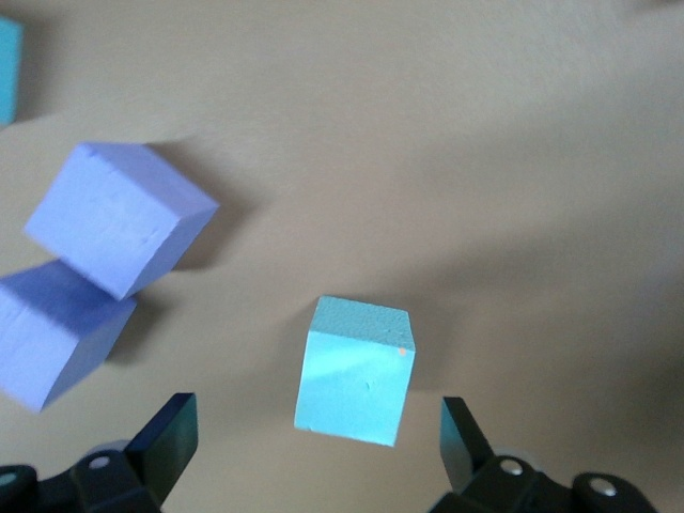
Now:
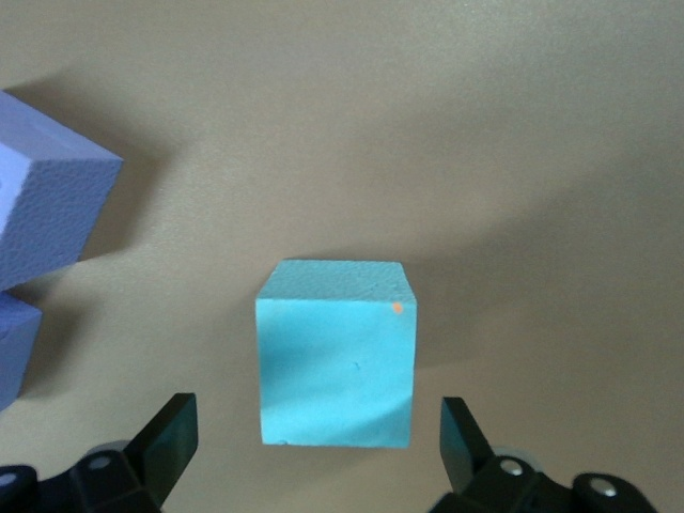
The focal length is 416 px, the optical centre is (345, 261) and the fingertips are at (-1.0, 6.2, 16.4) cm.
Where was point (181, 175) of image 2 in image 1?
[259, 221]
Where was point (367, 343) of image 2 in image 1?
[377, 372]
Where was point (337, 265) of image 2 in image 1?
[361, 307]
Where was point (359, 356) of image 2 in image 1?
[370, 379]
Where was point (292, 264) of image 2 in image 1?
[329, 301]
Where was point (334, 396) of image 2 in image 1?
[348, 403]
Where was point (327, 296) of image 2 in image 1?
[356, 336]
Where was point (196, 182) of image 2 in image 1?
[269, 228]
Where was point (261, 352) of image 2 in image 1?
[304, 367]
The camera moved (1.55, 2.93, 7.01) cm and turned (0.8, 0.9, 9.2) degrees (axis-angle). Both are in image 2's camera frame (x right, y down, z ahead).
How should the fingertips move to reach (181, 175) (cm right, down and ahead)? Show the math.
Match in image 1: (259, 221)
Lens distortion: small
Without the rotation = (259, 221) rotated by (-0.8, -0.9, -9.2) degrees = (247, 242)
Shift in y = 242 - 175 = 67 px
Pixels from centre = 242 - 261 = -19 px
Depth = (focal length * move down - pixels from centre * move ahead) / shift = (416 * 2.93 - (-19) * 7.01) / 67 = (1218.88 - (-133.19)) / 67 = 1352.07 / 67 = 20.2 cm
Right of the camera = (x - centre x) * depth / focal length = (181 - 345) * 20.2 / 416 = -8.0 cm
Down from the camera = (y - centre y) * depth / focal length = (175 - 261) * 20.2 / 416 = -4.2 cm
From the fingertips = (right, down, depth) - fingertips = (-8.0, -4.2, 20.2) - (-1.0, 6.2, 16.4) = (-7.0, -10.4, 3.8) cm
If I closed now, would that point be between the fingertips? no
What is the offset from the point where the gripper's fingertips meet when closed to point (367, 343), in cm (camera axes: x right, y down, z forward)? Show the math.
Match in image 1: (377, 372)
Lens distortion: small
Without the rotation = (377, 372) rotated by (-0.8, -0.9, -9.2) degrees = (388, 372)
Shift in y = 372 - 343 = 29 px
Pixels from centre = 372 - 261 = 111 px
Depth = (focal length * move down - pixels from centre * move ahead) / shift = (416 * 2.93 - 111 * 7.01) / 29 = (1218.88 - 778.11) / 29 = 440.77 / 29 = 15.2 cm
Right of the camera = (x - centre x) * depth / focal length = (367 - 345) * 15.2 / 416 = 0.8 cm
Down from the camera = (y - centre y) * depth / focal length = (343 - 261) * 15.2 / 416 = 3.0 cm
From the fingertips = (right, down, depth) - fingertips = (0.8, 3.0, 15.2) - (-1.0, 6.2, 16.4) = (1.8, -3.2, -1.2) cm
If I closed now, would that point be between the fingertips? no
